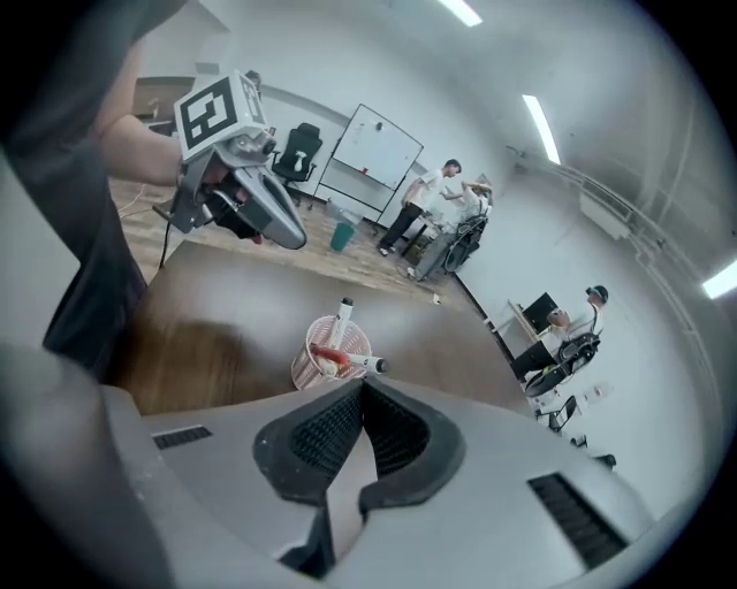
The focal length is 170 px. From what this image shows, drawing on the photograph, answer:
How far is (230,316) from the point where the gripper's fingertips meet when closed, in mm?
250

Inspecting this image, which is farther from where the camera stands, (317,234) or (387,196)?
(387,196)

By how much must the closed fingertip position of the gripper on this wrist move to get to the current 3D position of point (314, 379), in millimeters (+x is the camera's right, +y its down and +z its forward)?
(-53, 48, 81)

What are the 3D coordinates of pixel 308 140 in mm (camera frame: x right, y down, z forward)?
(-864, -2273, 2042)

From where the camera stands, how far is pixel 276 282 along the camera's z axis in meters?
0.338

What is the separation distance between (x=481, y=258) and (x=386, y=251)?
8.322ft

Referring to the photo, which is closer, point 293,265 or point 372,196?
point 293,265

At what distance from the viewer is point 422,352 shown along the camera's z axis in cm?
41.9

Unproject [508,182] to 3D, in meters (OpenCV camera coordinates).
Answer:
(3.409, -2.654, 3.061)

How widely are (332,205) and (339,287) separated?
2713mm

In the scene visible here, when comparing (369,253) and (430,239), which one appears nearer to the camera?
(369,253)

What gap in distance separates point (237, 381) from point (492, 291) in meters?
4.208

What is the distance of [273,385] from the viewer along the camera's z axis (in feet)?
0.695

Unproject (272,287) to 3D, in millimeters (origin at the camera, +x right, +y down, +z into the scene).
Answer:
(-187, -12, 324)

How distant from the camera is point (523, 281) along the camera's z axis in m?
2.718

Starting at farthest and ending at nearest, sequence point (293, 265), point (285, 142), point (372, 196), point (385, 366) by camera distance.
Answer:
point (372, 196), point (285, 142), point (293, 265), point (385, 366)

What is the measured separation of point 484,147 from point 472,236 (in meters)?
2.345

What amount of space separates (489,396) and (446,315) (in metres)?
0.321

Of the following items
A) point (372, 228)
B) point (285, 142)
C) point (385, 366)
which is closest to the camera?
point (385, 366)

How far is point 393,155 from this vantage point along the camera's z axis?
234.2 cm

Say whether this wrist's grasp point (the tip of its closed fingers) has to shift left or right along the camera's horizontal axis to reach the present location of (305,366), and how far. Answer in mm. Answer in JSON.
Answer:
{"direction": "left", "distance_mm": 63}

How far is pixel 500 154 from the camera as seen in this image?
2.581 meters

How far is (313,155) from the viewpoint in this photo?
2.222 meters

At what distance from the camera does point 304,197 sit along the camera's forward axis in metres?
2.706

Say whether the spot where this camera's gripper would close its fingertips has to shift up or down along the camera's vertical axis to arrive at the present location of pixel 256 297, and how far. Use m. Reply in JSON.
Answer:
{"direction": "up", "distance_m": 0.045}

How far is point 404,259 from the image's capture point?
3.110 meters

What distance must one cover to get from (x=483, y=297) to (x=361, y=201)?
322.8cm
